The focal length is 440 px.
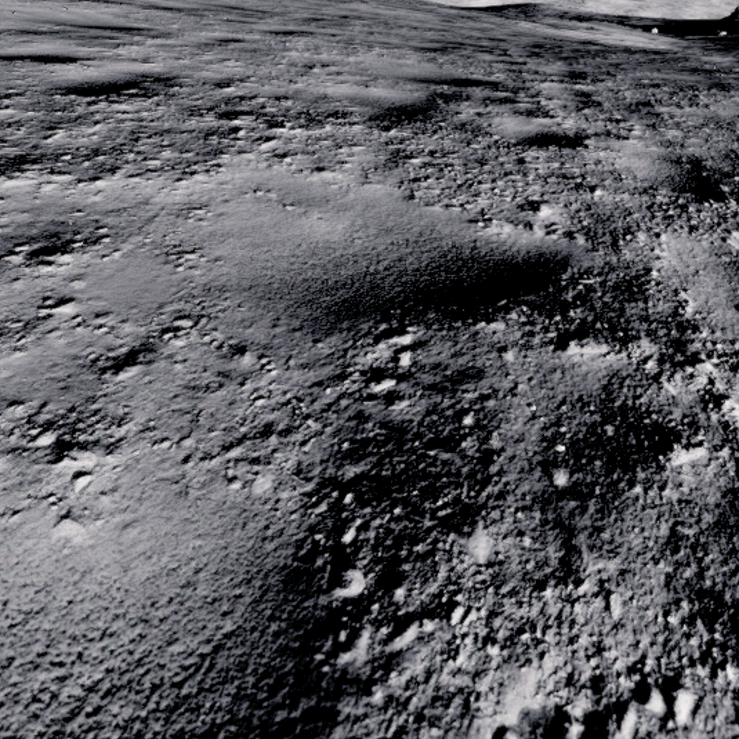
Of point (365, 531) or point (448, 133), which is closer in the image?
point (365, 531)

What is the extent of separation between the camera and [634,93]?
5.21m

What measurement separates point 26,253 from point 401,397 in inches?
54.1

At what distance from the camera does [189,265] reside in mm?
1545

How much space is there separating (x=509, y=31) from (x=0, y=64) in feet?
44.3

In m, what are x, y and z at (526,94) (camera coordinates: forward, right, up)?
(4.50, 1.65, 2.90)

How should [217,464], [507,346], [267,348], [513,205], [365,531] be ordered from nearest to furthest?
[365,531] → [217,464] → [267,348] → [507,346] → [513,205]

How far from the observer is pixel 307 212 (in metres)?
1.95

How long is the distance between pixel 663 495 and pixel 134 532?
3.86 ft

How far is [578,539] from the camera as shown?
97cm

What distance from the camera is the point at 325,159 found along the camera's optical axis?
2.46 metres

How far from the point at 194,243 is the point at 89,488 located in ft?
3.38

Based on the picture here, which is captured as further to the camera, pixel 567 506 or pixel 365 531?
pixel 567 506

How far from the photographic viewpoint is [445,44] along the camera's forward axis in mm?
7190

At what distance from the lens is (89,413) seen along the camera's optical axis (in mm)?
1056

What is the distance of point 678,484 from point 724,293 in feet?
3.89

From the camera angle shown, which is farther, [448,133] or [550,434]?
[448,133]

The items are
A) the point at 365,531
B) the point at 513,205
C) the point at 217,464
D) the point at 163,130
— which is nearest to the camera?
the point at 365,531

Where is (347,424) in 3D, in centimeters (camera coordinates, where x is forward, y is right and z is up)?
(112, -6, -14)

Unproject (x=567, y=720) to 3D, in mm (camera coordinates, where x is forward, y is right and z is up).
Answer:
(745, 318, -563)

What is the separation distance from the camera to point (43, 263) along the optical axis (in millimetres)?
1463

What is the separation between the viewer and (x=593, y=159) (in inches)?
119

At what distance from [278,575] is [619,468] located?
0.85 meters
